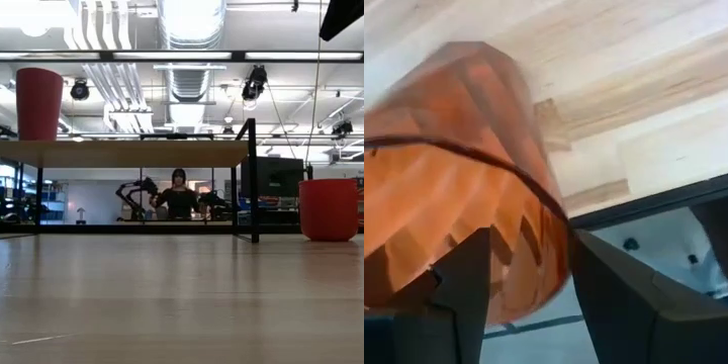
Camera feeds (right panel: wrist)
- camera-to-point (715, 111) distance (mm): 214
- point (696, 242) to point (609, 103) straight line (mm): 1457
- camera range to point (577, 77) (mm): 191
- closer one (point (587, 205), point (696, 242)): point (587, 205)
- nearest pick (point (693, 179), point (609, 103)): point (609, 103)
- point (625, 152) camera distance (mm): 230
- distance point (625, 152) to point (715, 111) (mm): 57
